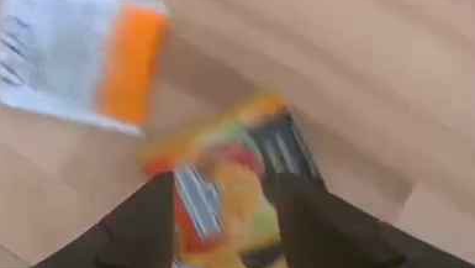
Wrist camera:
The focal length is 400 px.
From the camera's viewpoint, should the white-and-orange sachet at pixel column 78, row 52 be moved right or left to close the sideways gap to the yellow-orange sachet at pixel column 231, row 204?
Right
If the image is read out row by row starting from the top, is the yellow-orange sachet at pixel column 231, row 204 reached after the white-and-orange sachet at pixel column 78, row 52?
Yes
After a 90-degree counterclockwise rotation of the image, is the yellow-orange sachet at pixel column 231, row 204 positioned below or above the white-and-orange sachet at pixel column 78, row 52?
Above
